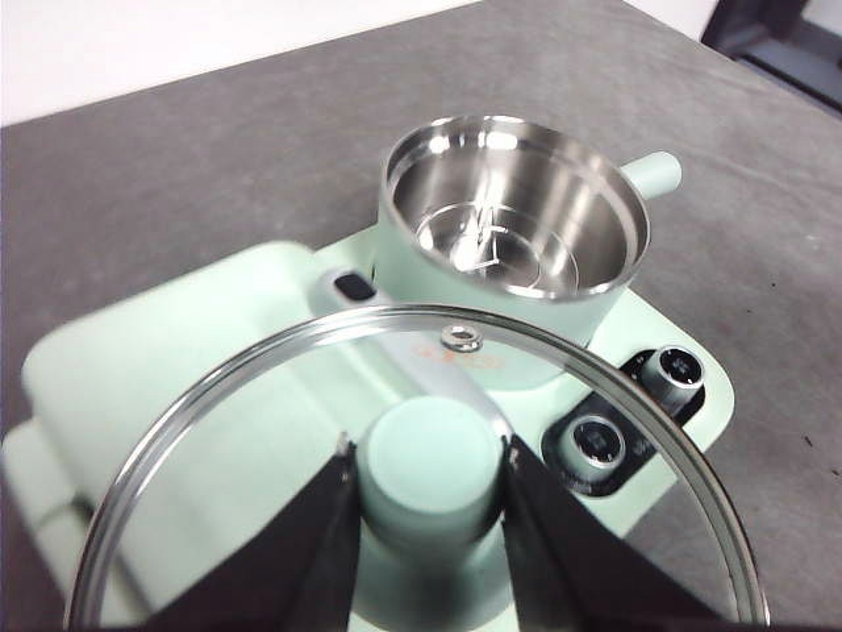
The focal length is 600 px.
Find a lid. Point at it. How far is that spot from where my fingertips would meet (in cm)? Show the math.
Where the fingertips would meet: pixel (435, 460), depth ≈ 12.3 cm
Lid: pixel (344, 466), depth ≈ 10.7 cm
Forward = object depth - fingertip depth = 10.7 - 12.3 = -1.6 cm
Right of the fingertips ≈ -1.7 cm
Down from the fingertips ≈ -0.3 cm
Total distance = √(forward² + right² + down²) = √((-1.6)² + (-1.7)² + (-0.3)²) = 2.4 cm
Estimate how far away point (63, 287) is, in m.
0.42
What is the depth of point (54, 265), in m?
0.43
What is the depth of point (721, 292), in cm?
53.3
